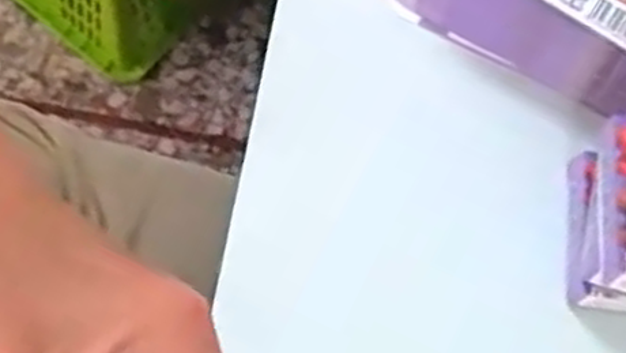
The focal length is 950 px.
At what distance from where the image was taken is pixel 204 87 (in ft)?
3.814

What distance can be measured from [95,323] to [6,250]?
3.1 cm

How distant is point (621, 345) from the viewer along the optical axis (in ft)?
1.396

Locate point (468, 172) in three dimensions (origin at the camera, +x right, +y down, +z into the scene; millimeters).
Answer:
(74, -3, 458)

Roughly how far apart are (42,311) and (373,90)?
0.262 metres

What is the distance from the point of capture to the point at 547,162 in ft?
1.459

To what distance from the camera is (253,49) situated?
118.2 centimetres

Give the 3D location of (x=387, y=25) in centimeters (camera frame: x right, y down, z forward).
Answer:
(3.7, -7.6, 47.2)

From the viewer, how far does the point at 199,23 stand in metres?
1.191

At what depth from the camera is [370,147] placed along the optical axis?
474mm

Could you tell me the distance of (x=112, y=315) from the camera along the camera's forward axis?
0.250 meters

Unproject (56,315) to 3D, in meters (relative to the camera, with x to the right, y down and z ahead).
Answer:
(-0.066, 0.036, 0.247)

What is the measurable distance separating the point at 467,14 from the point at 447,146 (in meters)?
0.064

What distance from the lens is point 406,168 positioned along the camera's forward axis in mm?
468

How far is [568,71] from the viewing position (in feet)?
1.473
